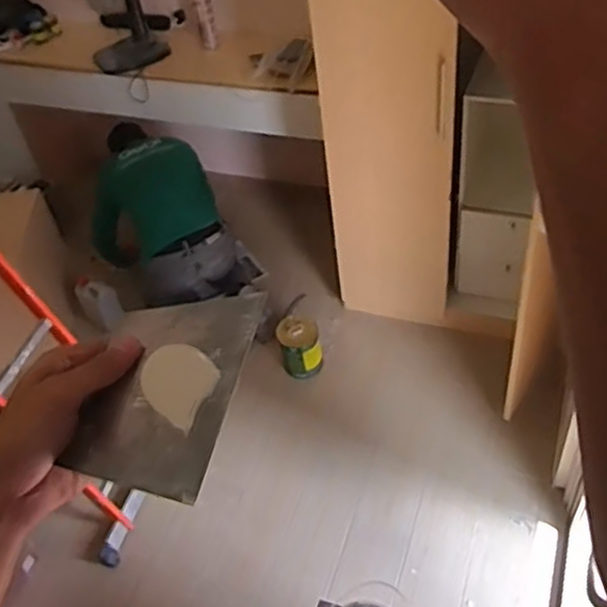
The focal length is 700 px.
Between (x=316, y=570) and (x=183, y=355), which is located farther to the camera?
(x=316, y=570)

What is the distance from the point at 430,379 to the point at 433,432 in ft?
0.711

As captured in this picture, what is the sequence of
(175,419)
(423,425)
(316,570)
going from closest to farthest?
(175,419) → (316,570) → (423,425)

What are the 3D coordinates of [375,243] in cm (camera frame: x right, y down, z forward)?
(26.9, -22.2, 259.6)

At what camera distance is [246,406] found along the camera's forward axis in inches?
103.73

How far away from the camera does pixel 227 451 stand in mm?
2584

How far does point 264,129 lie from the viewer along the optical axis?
2.899 meters

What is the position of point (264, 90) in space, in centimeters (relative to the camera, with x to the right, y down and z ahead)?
(-15.3, -83.8, 276.1)

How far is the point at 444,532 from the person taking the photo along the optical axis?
83.86 inches

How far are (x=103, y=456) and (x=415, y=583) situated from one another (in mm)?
1882

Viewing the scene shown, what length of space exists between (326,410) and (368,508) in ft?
1.513

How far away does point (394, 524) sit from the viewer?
2187 mm

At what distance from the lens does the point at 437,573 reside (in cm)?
205.4

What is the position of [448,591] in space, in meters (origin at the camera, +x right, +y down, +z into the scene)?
(0.415, 0.824, 2.012)

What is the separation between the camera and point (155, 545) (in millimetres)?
2259

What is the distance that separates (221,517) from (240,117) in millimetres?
1563

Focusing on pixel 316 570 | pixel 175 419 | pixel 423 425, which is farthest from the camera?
pixel 423 425

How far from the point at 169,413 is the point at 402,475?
200.5 cm

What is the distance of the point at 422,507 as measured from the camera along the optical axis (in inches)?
86.56

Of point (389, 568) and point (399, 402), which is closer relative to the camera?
point (389, 568)

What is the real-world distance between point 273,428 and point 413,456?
1.776 ft

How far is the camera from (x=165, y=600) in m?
2.165

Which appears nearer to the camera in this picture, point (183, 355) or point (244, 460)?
point (183, 355)
